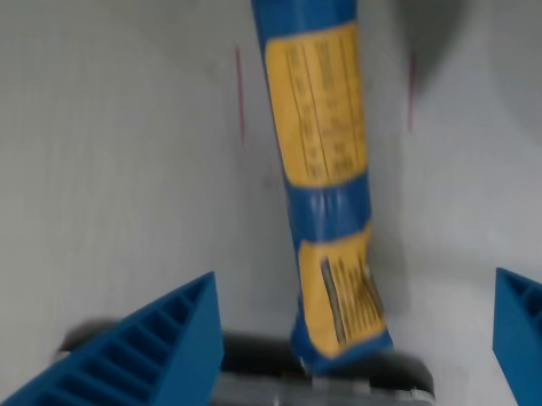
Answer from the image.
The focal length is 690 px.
| the yellow printed label seen at 314,77 z-depth (millimeters) | 227 |
| the yellow printed label seen at 314,77 span across (millimeters) | 31 |
| the yellow printed label seen at 314,77 major axis length (millimeters) | 50 |
